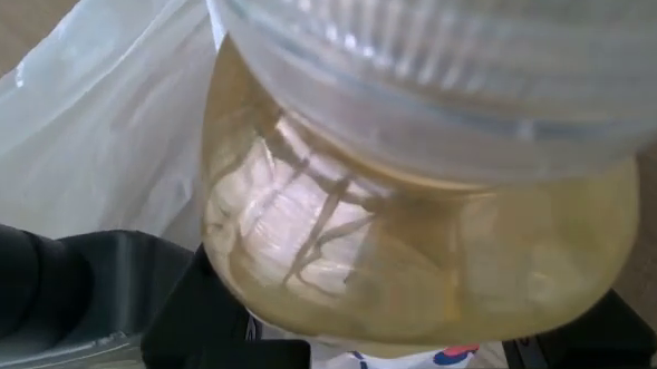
please estimate depth for point (106, 196)
Answer in millimetres. Number only.
=> 211
Range to the bag near (92, 152), in millimetres? Number only.
=> 201
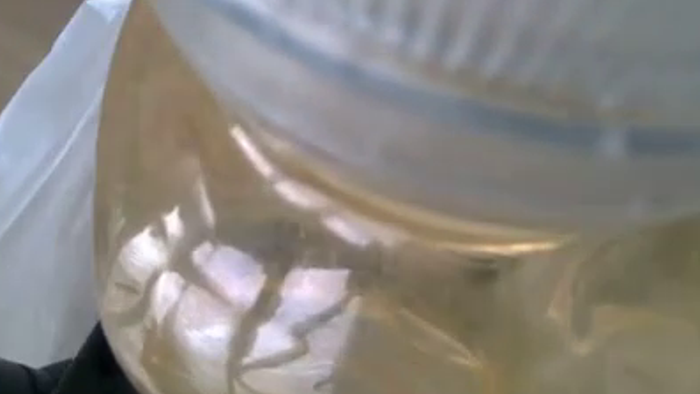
please estimate depth for point (60, 235)
Answer in millimetres. Number only.
=> 272
Range to point (32, 27), in millimetres? Number only.
=> 439
